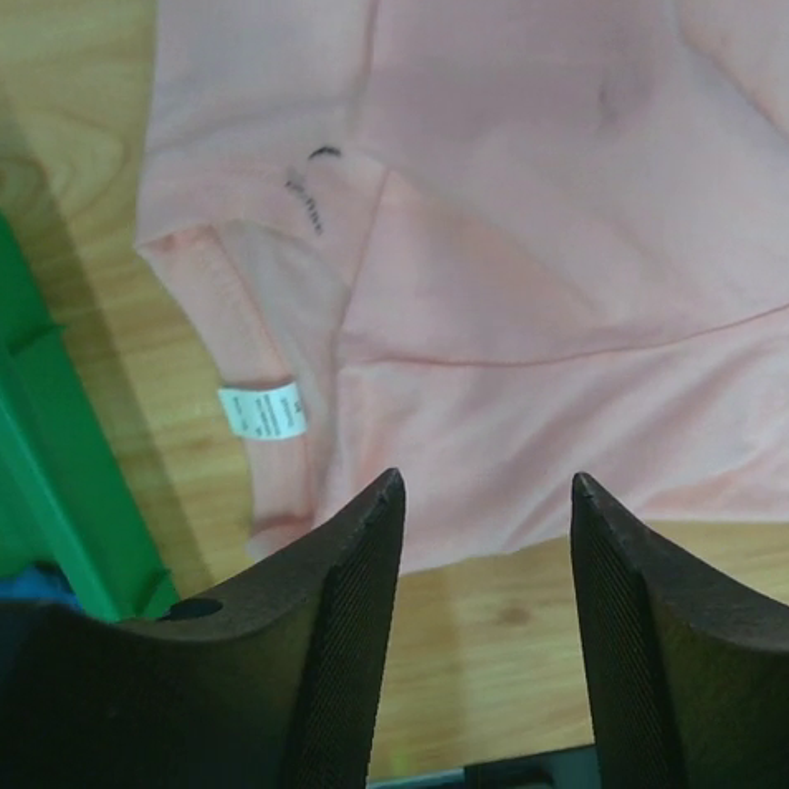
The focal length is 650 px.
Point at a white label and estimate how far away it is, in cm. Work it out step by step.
Location: (268, 416)
Edge pixels: (227, 416), (301, 409)
Size in pixels = √((301 - 227)² + (416 - 409)²) = 74 px
Actual size ≈ 3.3 cm
Distance = focal length · actual size / size in pixels = 650 · 3.3 / 74 = 29.0 cm
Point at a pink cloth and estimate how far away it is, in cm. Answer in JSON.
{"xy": [672, 247], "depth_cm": 26.2}
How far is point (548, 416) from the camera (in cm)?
29.0
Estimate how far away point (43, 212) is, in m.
0.243
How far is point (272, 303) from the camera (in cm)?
26.4
